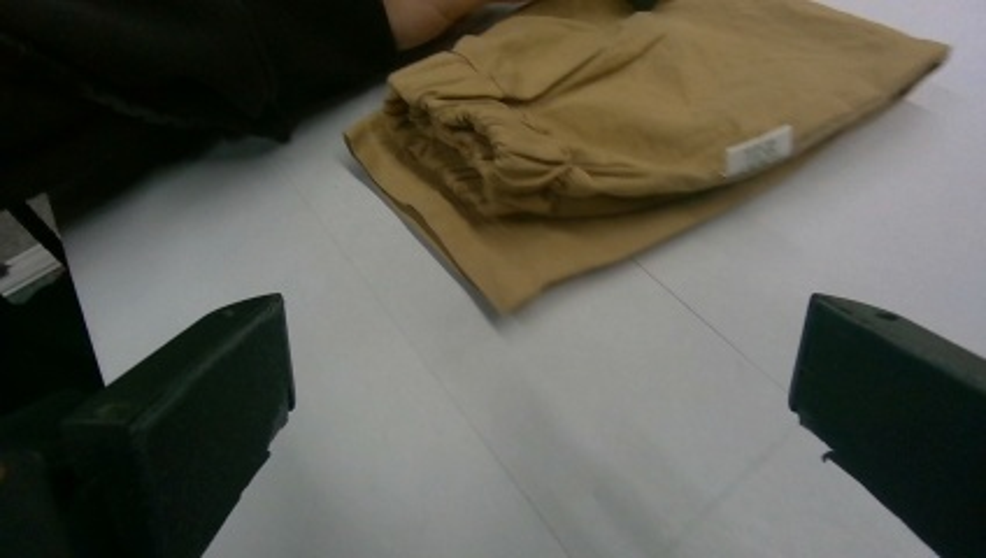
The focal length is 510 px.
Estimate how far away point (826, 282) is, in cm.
19.5
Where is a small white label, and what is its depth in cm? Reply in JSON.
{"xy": [752, 156], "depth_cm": 18.9}
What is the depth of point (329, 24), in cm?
23.6
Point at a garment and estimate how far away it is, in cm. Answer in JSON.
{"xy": [138, 77], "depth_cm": 20.1}
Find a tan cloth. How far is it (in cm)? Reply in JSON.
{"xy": [573, 136], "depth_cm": 22.0}
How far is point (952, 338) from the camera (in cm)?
17.8
